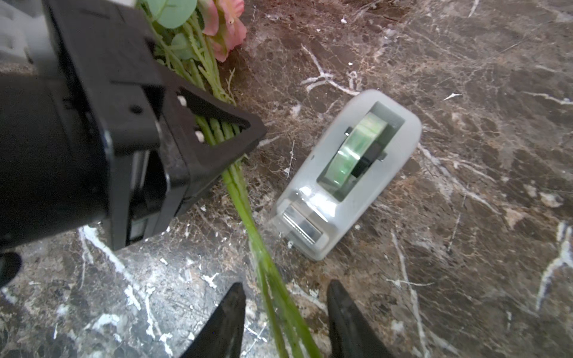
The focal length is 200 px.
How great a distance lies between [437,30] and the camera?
0.715 ft

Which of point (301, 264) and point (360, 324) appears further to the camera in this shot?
point (301, 264)

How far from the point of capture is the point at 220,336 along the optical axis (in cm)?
6.4

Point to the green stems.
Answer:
(247, 210)

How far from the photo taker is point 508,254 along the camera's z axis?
153mm

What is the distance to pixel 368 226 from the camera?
0.164 metres

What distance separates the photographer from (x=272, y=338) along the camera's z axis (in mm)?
144

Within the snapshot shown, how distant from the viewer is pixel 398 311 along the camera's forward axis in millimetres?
146

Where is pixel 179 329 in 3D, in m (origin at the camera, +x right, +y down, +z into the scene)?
(-0.079, 0.104, 0.148)

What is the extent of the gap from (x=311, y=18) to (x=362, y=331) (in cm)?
27.3

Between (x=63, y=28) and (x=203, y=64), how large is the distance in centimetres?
10.4

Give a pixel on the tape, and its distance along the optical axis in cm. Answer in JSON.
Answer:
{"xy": [356, 145], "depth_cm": 12.1}

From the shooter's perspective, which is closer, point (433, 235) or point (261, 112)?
point (433, 235)

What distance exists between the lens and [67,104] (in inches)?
2.63

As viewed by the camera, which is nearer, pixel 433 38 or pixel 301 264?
pixel 301 264

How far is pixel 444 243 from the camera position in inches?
6.20

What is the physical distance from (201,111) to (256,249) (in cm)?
8.6

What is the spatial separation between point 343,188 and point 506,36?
255mm

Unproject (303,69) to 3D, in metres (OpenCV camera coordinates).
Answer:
(0.019, -0.106, 0.210)
